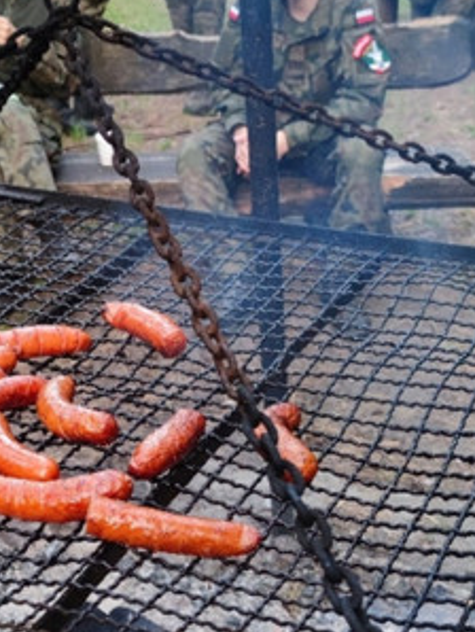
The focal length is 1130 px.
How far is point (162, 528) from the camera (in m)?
2.211
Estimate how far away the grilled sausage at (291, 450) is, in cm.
243.9
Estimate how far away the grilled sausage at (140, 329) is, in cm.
299.2
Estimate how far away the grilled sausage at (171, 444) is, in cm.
249.8
